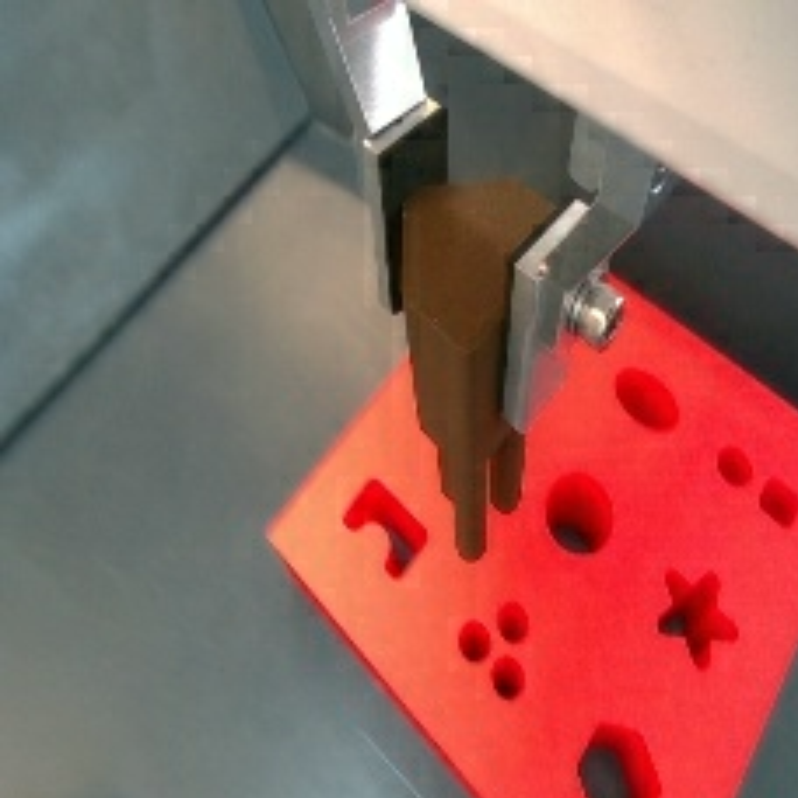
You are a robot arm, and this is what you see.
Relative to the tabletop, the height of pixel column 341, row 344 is 0.0 cm.
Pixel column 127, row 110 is 6.1 cm above the tabletop.
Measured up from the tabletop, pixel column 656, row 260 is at 4.0 cm.
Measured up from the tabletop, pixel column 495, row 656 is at 4.9 cm.
